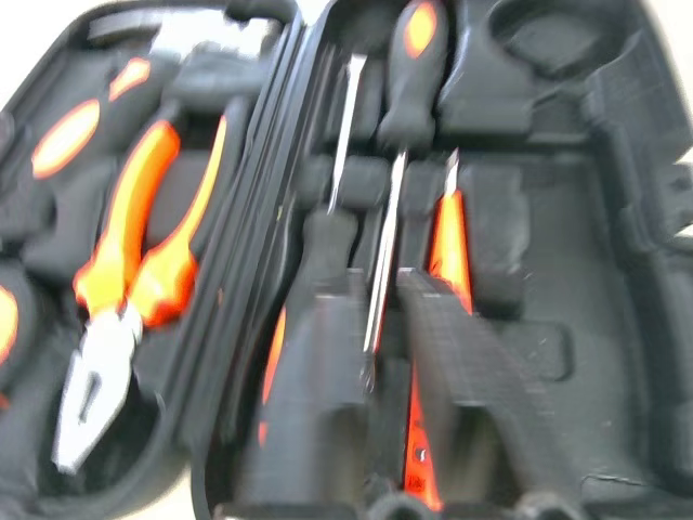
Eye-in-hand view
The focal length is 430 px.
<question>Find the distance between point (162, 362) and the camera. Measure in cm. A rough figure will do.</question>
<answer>approx. 14 cm</answer>
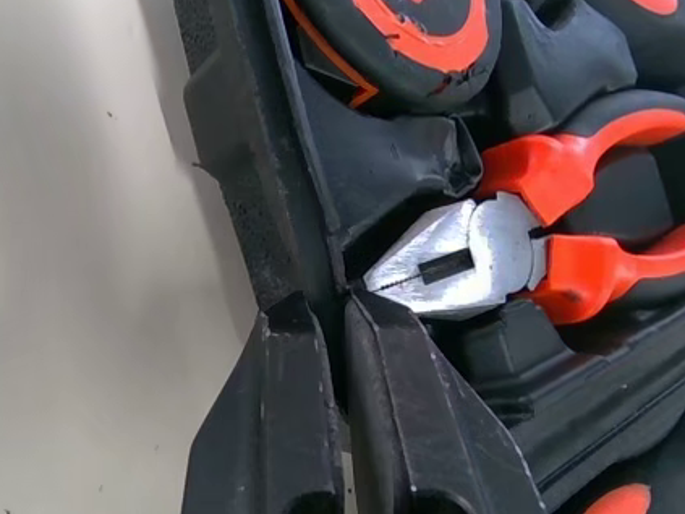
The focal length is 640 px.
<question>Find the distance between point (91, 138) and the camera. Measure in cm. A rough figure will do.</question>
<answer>approx. 11 cm</answer>
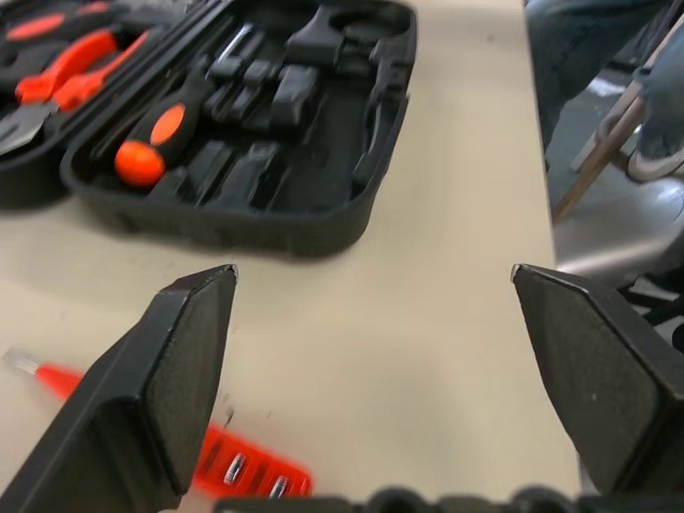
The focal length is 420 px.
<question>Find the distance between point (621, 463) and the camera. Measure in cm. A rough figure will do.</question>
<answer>approx. 7 cm</answer>
